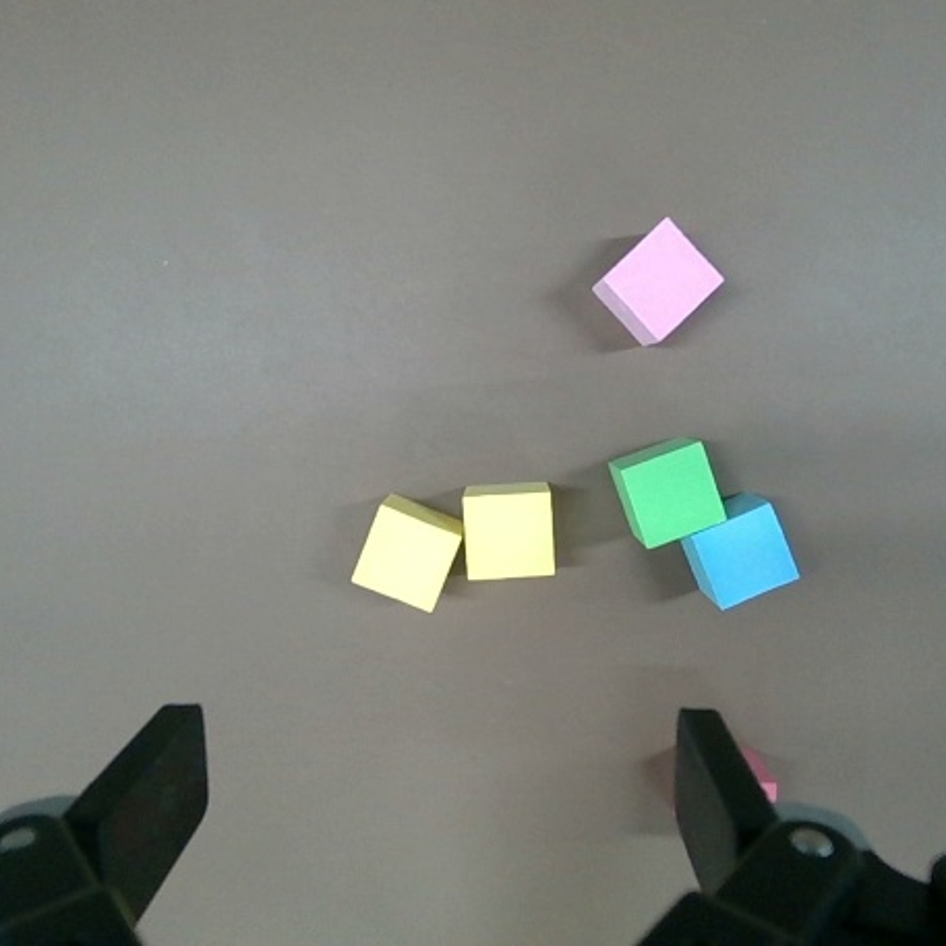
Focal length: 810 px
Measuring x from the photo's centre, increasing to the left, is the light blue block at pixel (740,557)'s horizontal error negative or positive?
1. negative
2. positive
1
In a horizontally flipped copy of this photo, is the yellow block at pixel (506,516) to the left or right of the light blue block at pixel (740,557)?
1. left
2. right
2
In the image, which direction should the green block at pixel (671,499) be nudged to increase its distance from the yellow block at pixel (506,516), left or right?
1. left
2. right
2
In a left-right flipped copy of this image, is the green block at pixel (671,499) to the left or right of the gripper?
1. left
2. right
1
